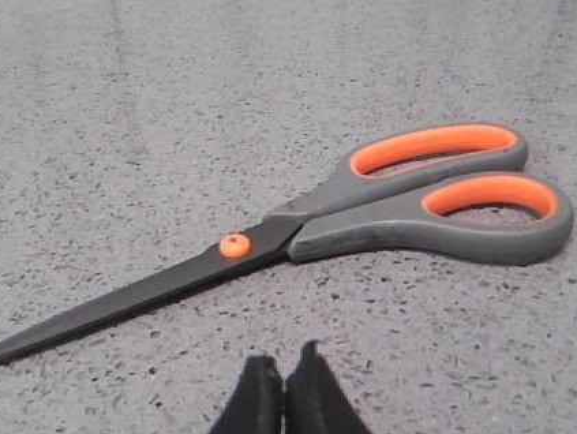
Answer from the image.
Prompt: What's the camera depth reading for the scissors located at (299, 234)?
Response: Around 8.5 inches

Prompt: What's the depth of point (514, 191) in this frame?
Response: Around 9.1 inches

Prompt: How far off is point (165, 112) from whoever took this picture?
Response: Around 12.1 inches

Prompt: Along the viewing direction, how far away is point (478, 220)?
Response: Around 9.2 inches

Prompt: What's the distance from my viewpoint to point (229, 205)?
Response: Around 9.6 inches

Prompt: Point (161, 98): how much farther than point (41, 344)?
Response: Around 5.3 inches

